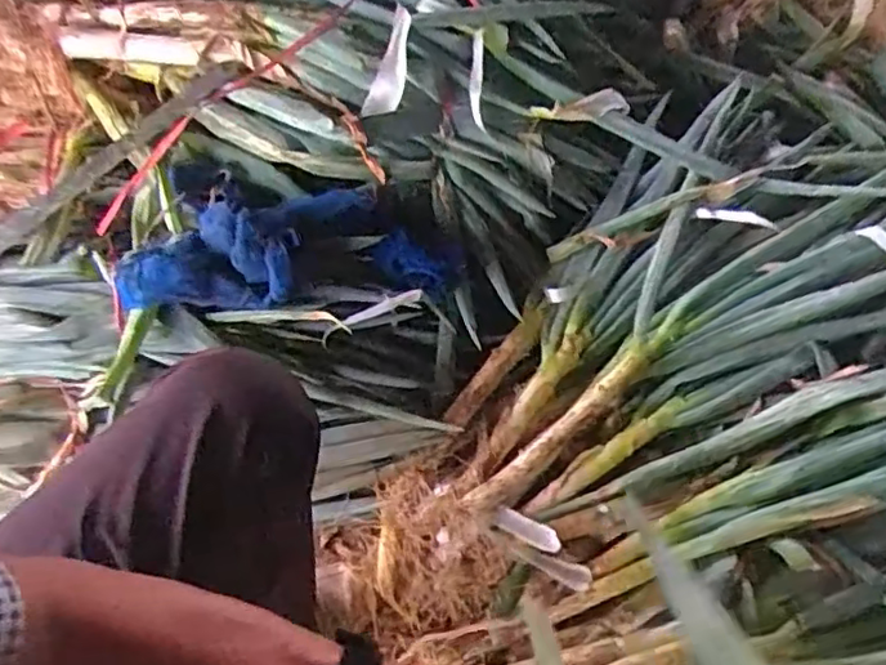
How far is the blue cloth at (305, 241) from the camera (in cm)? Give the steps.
Opposite edges: (119, 260), (457, 254)
True size ≈ 38.5 cm
Size in pixels = √((457 − 119)² + (260 − 254)²) = 338 px
Focal length ≈ 750 px
Depth = focal length × true size / size in pixels = 750 × 38.5 / 338 = 85.4 cm
